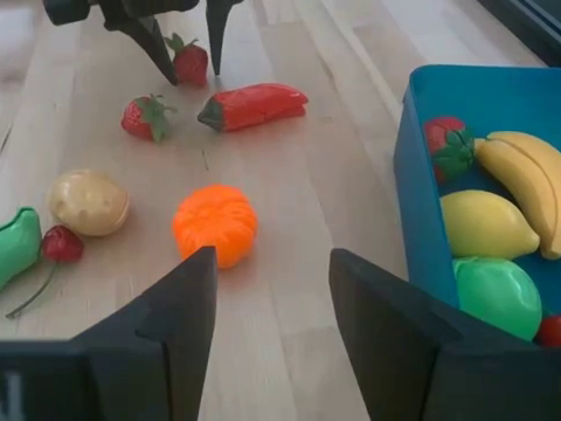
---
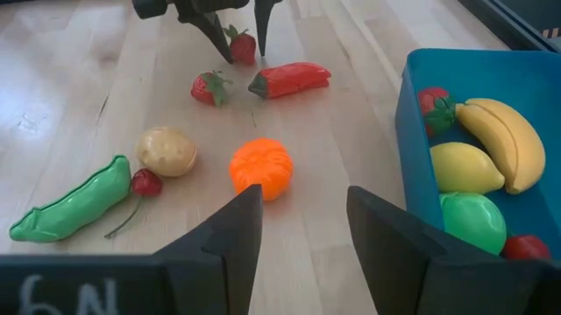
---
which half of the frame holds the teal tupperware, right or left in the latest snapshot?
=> right
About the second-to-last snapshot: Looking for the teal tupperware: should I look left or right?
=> right
